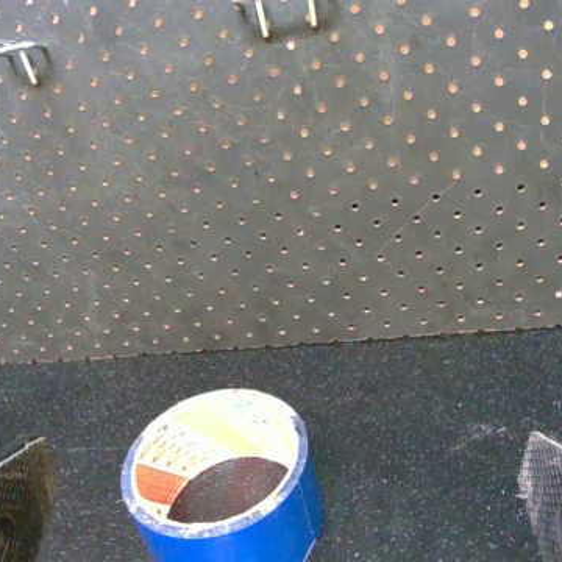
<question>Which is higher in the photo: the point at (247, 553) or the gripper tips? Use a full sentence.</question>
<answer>The gripper tips are higher in the photo.</answer>
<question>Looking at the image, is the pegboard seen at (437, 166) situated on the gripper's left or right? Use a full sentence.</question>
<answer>To center on the pegboard seen at (437, 166), the arm must translate right.</answer>
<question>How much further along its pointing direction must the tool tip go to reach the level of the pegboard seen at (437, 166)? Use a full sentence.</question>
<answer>The forward distance from the fingertips along the gripper's pointing direction to the pegboard seen at (437, 166) is 23.9 centimeters.</answer>
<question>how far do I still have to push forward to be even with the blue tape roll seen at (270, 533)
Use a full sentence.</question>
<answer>The fingertips would draw even with the blue tape roll seen at (270, 533) after a forward move of 6.6 centimeters.</answer>
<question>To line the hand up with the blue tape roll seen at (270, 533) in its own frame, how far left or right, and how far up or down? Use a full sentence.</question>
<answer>The in-plane displacement from the gripper axis to the blue tape roll seen at (270, 533) amounts to 0.8 centimeters left and 11.9 centimeters down.</answer>
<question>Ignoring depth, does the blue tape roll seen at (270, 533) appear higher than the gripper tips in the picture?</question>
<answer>No.</answer>
